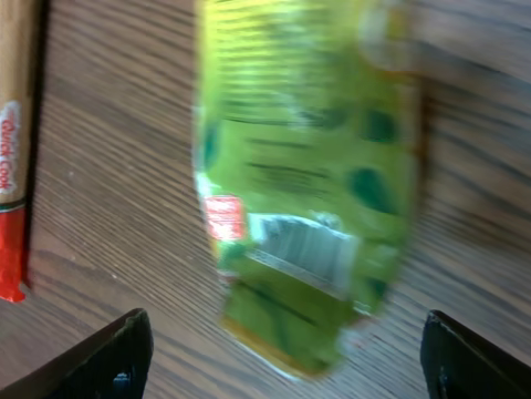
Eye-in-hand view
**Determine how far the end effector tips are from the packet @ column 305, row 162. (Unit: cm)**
4.4 cm.

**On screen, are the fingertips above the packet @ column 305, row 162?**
No.

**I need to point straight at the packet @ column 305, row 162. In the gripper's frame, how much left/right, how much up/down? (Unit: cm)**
0.6 cm to the right; 4.1 cm up.

